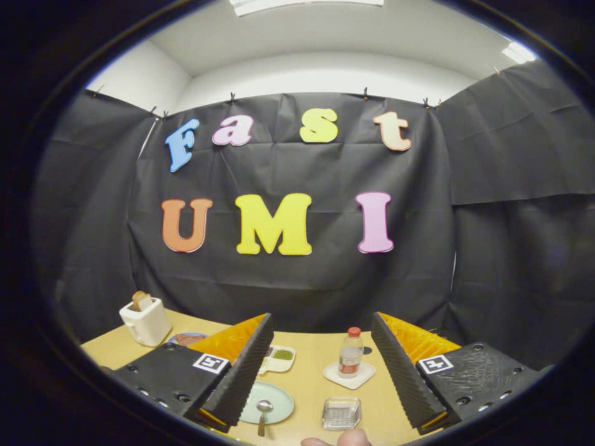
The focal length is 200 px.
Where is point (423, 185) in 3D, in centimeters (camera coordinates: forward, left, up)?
(83.1, -61.2, 22.0)

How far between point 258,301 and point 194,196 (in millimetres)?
657

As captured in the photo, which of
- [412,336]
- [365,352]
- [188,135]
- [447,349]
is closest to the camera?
[447,349]

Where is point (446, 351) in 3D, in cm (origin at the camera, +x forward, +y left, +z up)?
(6.0, -7.4, -7.9)

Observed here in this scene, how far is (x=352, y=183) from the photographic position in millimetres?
875

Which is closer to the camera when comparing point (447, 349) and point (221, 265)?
point (447, 349)

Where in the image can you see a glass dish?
(341, 414)

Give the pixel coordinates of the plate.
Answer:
(278, 399)

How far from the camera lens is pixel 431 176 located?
2.692 ft

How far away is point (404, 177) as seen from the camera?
82.8cm

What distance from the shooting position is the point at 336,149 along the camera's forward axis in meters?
0.892

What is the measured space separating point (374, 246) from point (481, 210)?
21.97 inches

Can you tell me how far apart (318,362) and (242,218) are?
732 millimetres

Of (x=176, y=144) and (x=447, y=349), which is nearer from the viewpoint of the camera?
(x=447, y=349)

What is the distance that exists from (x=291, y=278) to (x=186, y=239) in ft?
1.863

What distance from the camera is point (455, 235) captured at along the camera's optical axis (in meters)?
0.772

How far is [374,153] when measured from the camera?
868 mm

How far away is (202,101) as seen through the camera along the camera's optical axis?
37.98 inches

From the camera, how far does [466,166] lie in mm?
678
